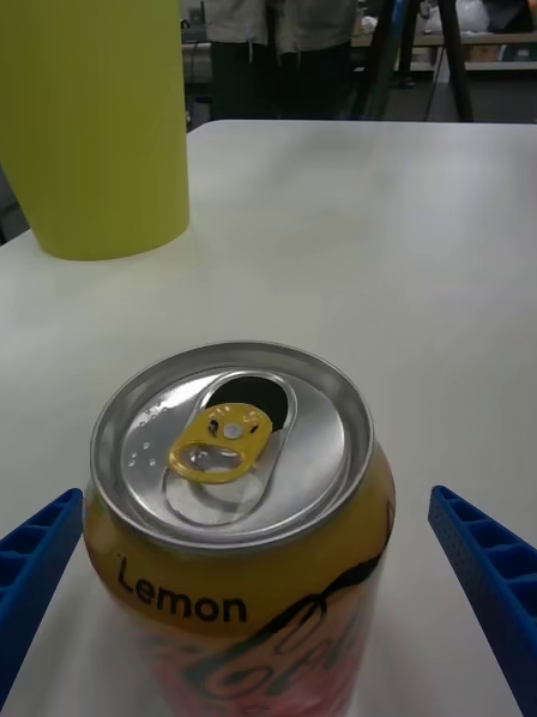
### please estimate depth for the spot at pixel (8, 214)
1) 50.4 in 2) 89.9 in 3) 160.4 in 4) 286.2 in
2

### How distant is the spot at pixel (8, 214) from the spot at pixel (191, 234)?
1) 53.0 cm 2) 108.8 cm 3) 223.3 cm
3

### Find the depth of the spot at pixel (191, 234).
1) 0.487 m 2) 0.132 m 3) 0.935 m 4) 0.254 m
1

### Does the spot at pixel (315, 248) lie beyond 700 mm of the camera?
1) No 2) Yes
1

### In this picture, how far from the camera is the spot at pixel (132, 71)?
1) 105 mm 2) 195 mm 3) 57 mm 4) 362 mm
4

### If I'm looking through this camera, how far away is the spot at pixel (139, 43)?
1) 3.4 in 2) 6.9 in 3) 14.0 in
3

